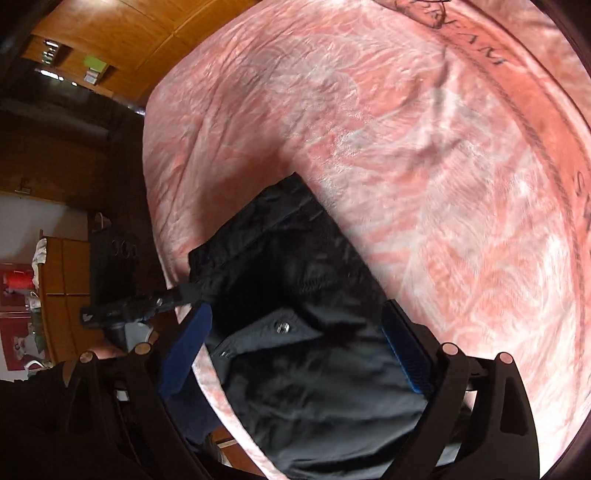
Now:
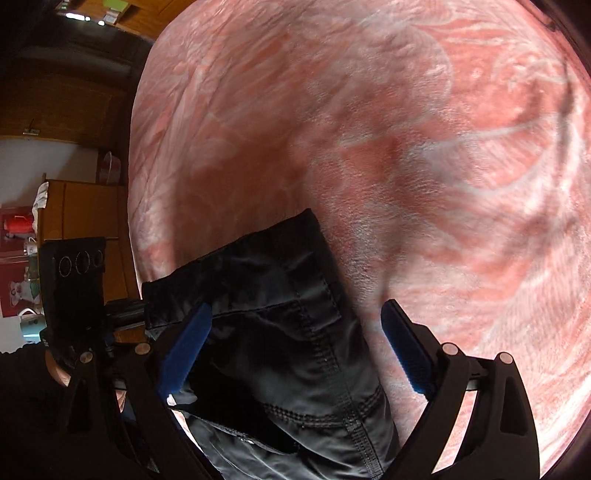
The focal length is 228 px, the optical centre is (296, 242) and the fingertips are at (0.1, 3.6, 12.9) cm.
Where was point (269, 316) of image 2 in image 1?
[285, 222]
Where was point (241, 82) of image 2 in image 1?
[242, 123]
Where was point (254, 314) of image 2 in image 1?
[275, 226]
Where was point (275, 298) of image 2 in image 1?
[287, 211]
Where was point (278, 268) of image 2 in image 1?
[286, 195]
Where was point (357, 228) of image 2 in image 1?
[324, 183]
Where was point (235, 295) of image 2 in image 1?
[264, 220]
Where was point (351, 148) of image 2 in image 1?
[312, 146]
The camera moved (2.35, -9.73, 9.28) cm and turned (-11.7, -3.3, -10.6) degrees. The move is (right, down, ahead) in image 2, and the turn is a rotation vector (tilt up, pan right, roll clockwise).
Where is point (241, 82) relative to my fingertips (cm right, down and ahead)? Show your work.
Same point in image 1: (242, 123)
Lens distortion: too large to triangulate
Depth by eye ≈ 16.1 cm
Right of the camera ≈ -4.9 cm
Down from the camera ≈ -14.2 cm
Offset = (right, down, depth) − fingertips = (-4.9, -14.2, 16.1) − (0.1, 3.6, 12.9) = (-5.0, -17.8, 3.2) cm
Between the fingers? no
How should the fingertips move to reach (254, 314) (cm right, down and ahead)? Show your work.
Same point in image 1: (275, 226)
Lens distortion: small
With the camera's turn undone = (275, 226) rotated by (11.7, 3.3, 10.6) degrees = (295, 176)
Disparity in y = 176 − 314 = -138 px
Pixels from centre = 176 − 242 = -66 px
Depth = (focal length × move down − pixels from centre × move ahead) / disparity = (228 × (-9.73) − (-66) × 9.28) / (-138) = (-2218.44 − (-612.48)) / (-138) = -1605.96 / (-138) = 11.6 cm
Right of the camera ≈ -2.3 cm
Down from the camera ≈ 3.9 cm
Offset = (right, down, depth) − fingertips = (-2.3, 3.9, 11.6) − (0.1, 3.6, 12.9) = (-2.4, 0.3, -1.3) cm
Between the fingers? maybe
